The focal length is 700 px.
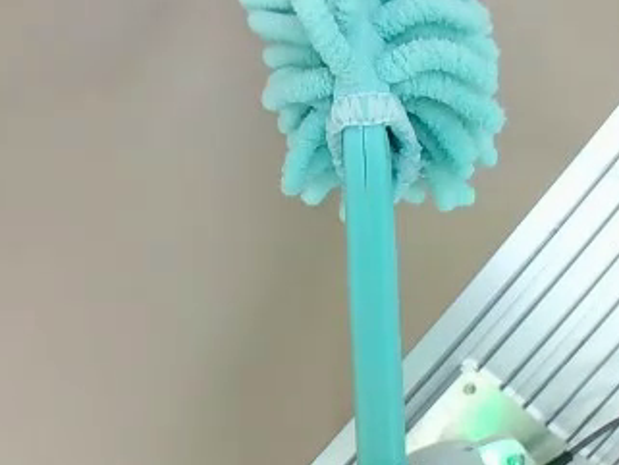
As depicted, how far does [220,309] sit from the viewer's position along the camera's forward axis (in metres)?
0.430

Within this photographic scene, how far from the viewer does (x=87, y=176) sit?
0.413m

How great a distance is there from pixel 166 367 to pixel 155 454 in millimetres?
66

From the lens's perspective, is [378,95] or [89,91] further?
[89,91]

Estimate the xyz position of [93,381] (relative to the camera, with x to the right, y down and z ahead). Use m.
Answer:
(-0.143, 0.095, 0.439)

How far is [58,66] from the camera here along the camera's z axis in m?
0.400

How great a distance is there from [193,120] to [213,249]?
0.258ft

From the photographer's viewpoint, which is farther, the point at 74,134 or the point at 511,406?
the point at 511,406

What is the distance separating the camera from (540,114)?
405 mm

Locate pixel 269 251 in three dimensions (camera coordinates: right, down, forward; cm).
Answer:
(-2.4, 1.1, 42.3)

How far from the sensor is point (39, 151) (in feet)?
1.344

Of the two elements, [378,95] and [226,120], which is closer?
[378,95]

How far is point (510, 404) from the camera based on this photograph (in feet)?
1.909

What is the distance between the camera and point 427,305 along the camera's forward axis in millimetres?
430

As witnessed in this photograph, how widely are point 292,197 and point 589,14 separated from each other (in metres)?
0.214

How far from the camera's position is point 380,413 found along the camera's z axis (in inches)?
5.08

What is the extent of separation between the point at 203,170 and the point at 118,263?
0.258 feet

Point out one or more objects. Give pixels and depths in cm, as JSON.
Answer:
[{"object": "teal handle", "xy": [375, 340], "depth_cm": 13.3}]
